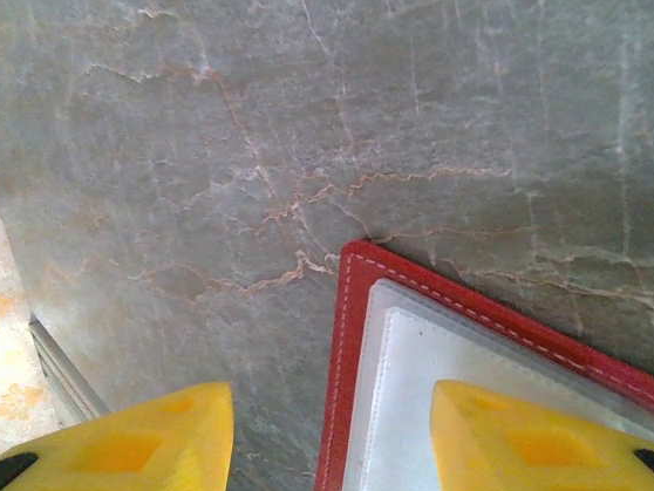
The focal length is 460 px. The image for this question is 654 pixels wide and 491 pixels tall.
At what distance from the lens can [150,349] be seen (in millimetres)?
262

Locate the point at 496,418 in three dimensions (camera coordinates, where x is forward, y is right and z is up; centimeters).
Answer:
(7.4, 2.7, -2.8)

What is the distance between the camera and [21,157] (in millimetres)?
333

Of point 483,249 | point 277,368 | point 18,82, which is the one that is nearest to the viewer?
point 483,249

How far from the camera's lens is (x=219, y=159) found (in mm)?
150

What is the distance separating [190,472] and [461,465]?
0.043m

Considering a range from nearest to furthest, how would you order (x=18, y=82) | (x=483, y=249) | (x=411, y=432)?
(x=483, y=249), (x=411, y=432), (x=18, y=82)

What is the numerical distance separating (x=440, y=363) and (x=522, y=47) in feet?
0.213

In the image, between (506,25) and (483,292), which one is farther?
(483,292)

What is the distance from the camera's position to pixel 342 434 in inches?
5.45

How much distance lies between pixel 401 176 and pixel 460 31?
3.2 centimetres

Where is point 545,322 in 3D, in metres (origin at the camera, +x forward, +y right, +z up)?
(0.089, 0.042, -0.015)

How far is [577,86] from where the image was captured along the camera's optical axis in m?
0.072

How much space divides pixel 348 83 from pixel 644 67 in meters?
0.057

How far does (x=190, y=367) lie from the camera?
227 mm

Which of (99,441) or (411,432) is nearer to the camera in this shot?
(99,441)

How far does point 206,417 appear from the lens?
78 millimetres

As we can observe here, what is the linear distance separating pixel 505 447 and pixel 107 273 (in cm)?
26.1

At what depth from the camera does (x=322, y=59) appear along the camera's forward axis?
0.347ft

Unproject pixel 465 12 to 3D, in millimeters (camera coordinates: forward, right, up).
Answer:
(80, 25, 42)

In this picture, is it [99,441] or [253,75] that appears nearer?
[99,441]

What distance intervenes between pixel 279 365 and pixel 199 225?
0.196 ft

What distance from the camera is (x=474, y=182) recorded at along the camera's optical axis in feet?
0.294
